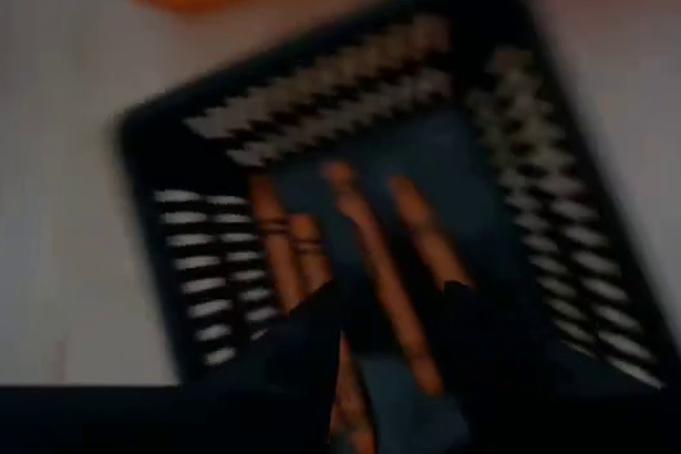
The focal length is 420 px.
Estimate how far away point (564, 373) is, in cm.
6.0
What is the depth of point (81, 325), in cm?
17.0
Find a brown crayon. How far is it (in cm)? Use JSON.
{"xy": [395, 301], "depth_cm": 14.3}
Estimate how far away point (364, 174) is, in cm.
14.9
